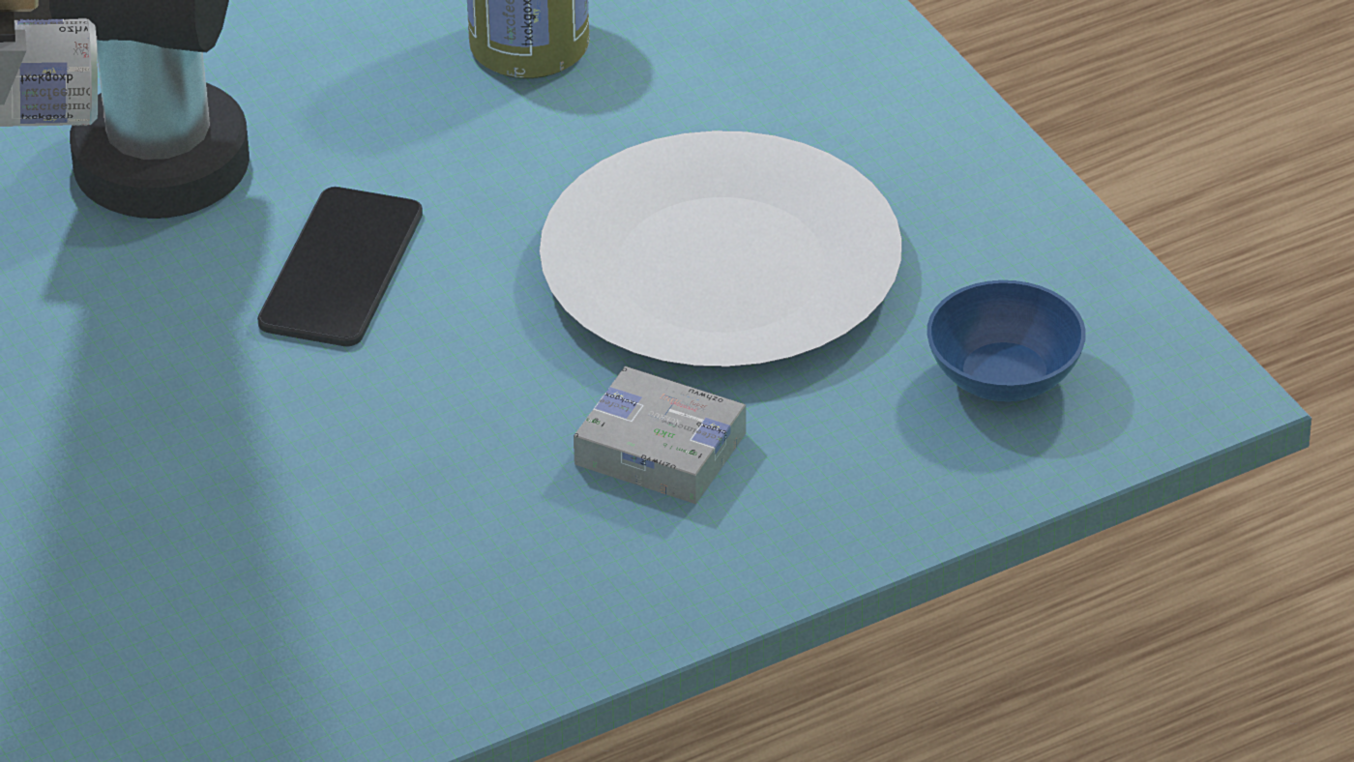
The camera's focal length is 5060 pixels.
What's the camera depth reading for the phone located at [340, 266] in metres? No need to be exact. Answer: 3.5
Between the plate located at [721, 248] and the box located at [660, 434], what's the distance in metres? No need to be exact. Answer: 0.2
What's the camera's distance to the box located at [660, 434] in metres? No need to be exact. Answer: 3.3
